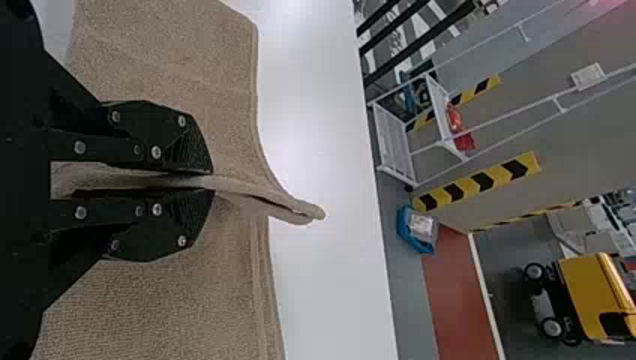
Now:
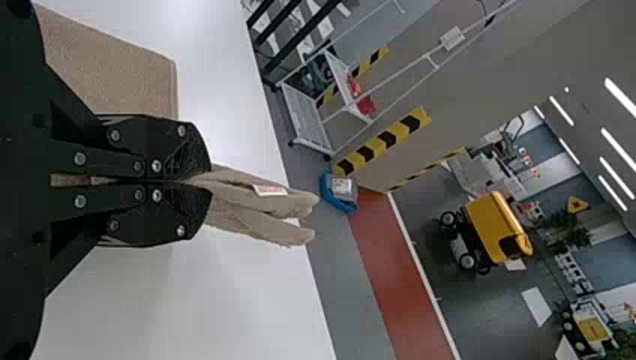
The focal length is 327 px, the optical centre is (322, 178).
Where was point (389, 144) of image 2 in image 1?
[483, 187]
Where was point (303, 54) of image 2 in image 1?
[400, 72]
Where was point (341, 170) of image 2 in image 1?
[422, 205]
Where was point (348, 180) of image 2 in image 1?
[429, 219]
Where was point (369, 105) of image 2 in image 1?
[468, 142]
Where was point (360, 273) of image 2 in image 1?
[427, 326]
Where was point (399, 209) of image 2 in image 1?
[479, 253]
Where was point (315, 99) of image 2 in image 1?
[406, 123]
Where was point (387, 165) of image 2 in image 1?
[477, 208]
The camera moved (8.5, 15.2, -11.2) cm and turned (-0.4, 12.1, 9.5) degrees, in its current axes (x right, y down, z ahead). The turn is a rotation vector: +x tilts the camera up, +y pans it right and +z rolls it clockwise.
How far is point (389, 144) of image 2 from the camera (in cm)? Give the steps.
In image 1: (483, 187)
Lens distortion: small
Without the rotation = (483, 187) rotated by (0.4, -12.1, -9.5) degrees = (404, 165)
Parallax in y = 165 − 144 = 21 px
Pixels from centre = 165 − 178 = -13 px
Depth = (focal length × move down − pixels from centre × move ahead) ÷ parallax = (327 × 15.2 − (-13) × (-11.2)) ÷ 21 = (4970.4 − 145.6) ÷ 21 = 4824.8 ÷ 21 = 229.8 cm
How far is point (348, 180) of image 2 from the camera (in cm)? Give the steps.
In image 1: (429, 219)
Lens distortion: small
Without the rotation = (429, 219) rotated by (0.4, -12.1, -9.5) degrees = (362, 203)
Parallax in y = 203 − 180 = 23 px
Pixels from centre = 203 − 178 = 25 px
Depth = (focal length × move down − pixels from centre × move ahead) ÷ parallax = (327 × 15.2 − 25 × (-11.2)) ÷ 23 = (4970.4 − (-280)) ÷ 23 = 5250.4 ÷ 23 = 228.3 cm
